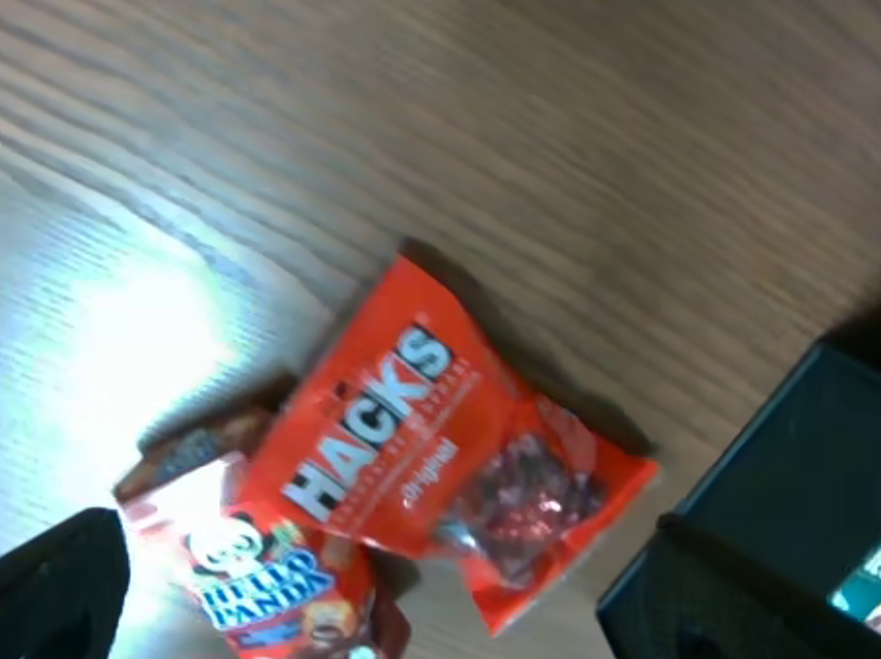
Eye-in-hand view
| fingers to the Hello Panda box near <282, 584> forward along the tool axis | 12 cm. |
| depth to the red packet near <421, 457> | 26 cm. |
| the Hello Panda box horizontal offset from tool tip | 4 cm left. |
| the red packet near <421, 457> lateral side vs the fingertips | Right. |
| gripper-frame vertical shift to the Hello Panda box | 15 cm down. |
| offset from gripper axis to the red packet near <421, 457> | 2 cm right, then 9 cm down. |
